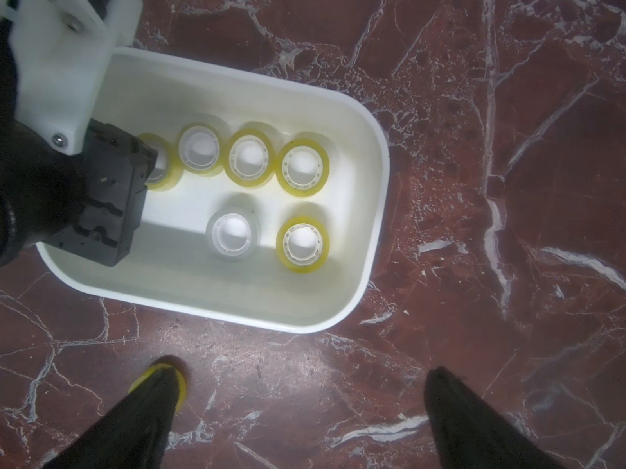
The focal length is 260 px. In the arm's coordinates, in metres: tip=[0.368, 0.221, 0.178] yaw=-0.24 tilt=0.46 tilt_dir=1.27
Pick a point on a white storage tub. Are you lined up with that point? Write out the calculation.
White storage tub: pixel (171, 276)
Spot straight below the gripper: (296, 289)
Offset right in the picture ≈ -0.110 m
Offset up in the picture ≈ 0.012 m
Picture right, in the arm's axes = (cos(yaw), sin(yaw)) = (cos(-0.24), sin(-0.24)) = (0.971, -0.238)
Picture up, in the arm's axes = (-sin(yaw), cos(yaw)) = (0.238, 0.971)
Move = offset right × picture right + offset up × picture up = -0.110 × (0.971, -0.238) + 0.012 × (0.238, 0.971) = (-0.104, 0.038) m
New position = tip + move = (0.368, 0.221) + (-0.104, 0.038) = (0.264, 0.259) m
Distance to move = √((-0.104)² + 0.038²) = 0.111 m
Lined up (within 0.02 m)? 0.111 ≥ 0.02, so no
